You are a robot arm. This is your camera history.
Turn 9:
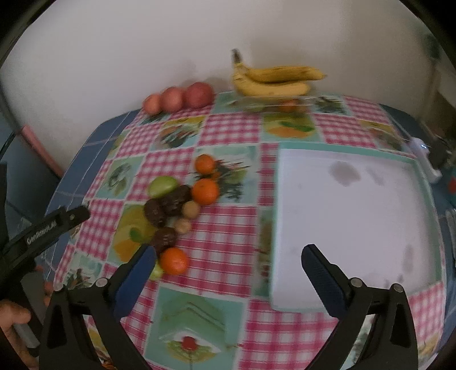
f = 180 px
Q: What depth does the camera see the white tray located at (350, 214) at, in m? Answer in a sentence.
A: Measured from the camera, the white tray located at (350, 214) is 0.200m away.
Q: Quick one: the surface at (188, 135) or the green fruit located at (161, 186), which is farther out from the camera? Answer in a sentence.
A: Of the green fruit located at (161, 186) and the surface at (188, 135), the one with the larger depth is the surface at (188, 135).
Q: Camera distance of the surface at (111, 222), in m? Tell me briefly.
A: The camera is separated from the surface at (111, 222) by 0.278m.
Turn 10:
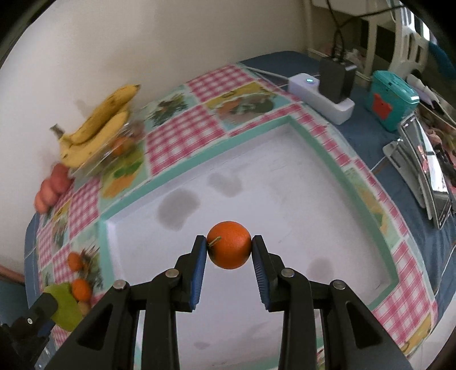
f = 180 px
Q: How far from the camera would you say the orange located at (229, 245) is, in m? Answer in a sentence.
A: The orange located at (229, 245) has a depth from the camera of 0.111m.
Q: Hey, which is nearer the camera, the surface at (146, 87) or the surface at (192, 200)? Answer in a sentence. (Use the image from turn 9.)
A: Measured from the camera, the closer of the surface at (146, 87) and the surface at (192, 200) is the surface at (192, 200).
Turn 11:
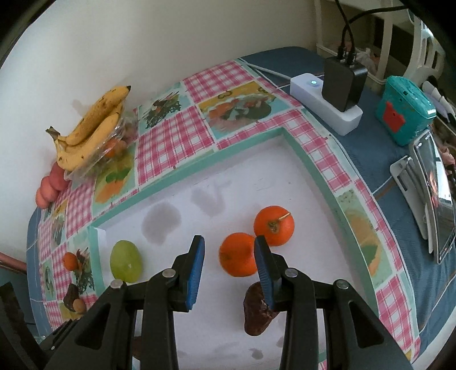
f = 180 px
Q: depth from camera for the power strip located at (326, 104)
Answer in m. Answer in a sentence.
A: The distance between the lens and the power strip located at (326, 104) is 0.179m.
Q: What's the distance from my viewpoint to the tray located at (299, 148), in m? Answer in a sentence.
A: From the lens, the tray located at (299, 148) is about 0.160m away.
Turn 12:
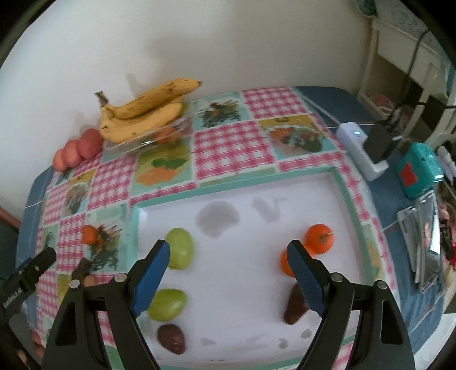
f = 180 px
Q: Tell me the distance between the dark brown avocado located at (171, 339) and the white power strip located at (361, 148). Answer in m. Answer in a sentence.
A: The distance of the dark brown avocado located at (171, 339) from the white power strip located at (361, 148) is about 0.385m.
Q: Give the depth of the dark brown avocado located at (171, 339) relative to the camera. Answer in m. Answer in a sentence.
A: The dark brown avocado located at (171, 339) is at a depth of 0.139m.
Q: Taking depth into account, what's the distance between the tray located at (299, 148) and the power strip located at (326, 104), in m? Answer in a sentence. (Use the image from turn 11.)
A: The estimated distance from the power strip located at (326, 104) to the tray located at (299, 148) is 0.093m.
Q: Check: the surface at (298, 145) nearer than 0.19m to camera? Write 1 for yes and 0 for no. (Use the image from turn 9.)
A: 0
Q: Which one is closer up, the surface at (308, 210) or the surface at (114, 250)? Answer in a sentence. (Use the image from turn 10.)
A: For the surface at (308, 210) versus the surface at (114, 250), closer to the camera is the surface at (308, 210).
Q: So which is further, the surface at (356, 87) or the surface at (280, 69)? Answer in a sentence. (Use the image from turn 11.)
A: For the surface at (356, 87) versus the surface at (280, 69), the deeper object is the surface at (280, 69).
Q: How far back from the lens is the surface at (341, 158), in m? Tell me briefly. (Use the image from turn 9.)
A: The surface at (341, 158) sits 0.244m from the camera.
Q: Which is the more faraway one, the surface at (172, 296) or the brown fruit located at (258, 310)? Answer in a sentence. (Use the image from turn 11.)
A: Of the surface at (172, 296) and the brown fruit located at (258, 310), the one with the larger depth is the brown fruit located at (258, 310).
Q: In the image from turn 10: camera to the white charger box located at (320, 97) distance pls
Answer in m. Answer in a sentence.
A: Looking through the camera, the white charger box located at (320, 97) is about 0.207m away.
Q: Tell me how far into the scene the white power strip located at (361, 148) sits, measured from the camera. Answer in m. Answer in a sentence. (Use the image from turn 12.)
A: The camera sees the white power strip located at (361, 148) at a depth of 0.224m.
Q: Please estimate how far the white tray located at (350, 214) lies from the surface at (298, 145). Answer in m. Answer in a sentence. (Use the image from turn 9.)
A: The surface at (298, 145) lies at a distance from the white tray located at (350, 214) of about 0.131m.
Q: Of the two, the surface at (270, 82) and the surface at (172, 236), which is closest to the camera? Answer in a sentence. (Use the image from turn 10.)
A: Of the surface at (270, 82) and the surface at (172, 236), the camera is closer to the surface at (172, 236).
